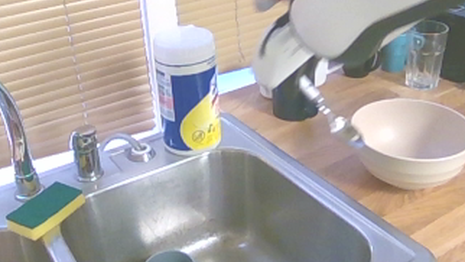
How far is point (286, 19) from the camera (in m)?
0.632
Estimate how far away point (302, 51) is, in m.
0.677
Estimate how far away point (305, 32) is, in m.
0.651
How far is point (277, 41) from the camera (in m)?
0.634
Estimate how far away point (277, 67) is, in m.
0.645
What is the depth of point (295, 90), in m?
0.780
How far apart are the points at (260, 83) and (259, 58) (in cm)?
4.1
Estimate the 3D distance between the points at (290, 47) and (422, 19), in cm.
20.9
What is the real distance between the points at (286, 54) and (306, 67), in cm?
10.9
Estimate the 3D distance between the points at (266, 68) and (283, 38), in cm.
4.0
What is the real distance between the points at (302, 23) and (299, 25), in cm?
0.4
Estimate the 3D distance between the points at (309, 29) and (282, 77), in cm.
16.1
